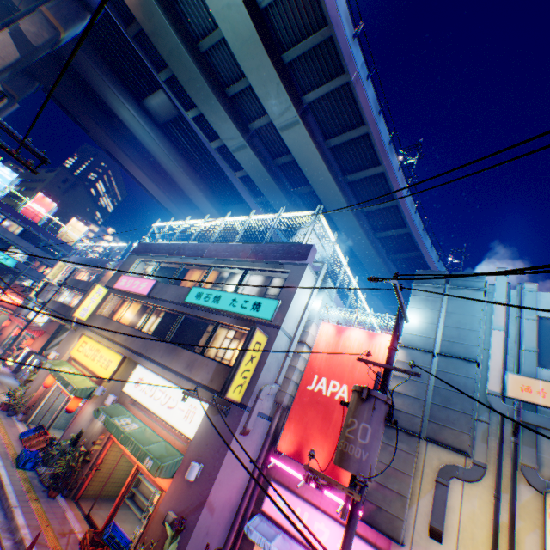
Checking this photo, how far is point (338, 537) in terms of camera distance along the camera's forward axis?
7.98 meters

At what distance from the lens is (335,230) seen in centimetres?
2956

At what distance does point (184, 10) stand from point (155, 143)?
13773 mm

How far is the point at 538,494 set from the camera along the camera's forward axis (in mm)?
6441

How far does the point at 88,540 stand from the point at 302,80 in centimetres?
2443

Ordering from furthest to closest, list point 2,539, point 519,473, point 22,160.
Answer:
point 2,539 > point 22,160 > point 519,473

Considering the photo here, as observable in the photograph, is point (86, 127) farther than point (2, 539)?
Yes

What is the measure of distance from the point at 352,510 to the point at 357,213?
2279 centimetres

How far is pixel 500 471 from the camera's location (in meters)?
6.81

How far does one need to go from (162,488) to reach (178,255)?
1212 cm

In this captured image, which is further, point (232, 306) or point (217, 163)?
point (217, 163)

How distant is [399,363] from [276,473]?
5.87m

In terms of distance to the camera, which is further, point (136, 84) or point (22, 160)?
point (136, 84)

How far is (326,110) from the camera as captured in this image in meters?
19.1

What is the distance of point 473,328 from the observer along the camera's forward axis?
8.62m

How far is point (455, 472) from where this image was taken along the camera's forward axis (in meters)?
7.21

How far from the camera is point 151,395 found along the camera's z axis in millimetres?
11820

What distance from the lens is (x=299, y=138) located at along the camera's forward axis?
65.6ft

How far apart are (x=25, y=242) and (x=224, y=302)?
4707 centimetres

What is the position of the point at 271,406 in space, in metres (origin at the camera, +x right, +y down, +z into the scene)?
(-0.11, 5.00, 10.41)

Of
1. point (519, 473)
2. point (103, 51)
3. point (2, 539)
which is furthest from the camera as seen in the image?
point (103, 51)

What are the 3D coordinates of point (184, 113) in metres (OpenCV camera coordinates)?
(-8.61, -15.30, 26.11)

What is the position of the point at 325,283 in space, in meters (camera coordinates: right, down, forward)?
(2.27, 0.37, 12.41)
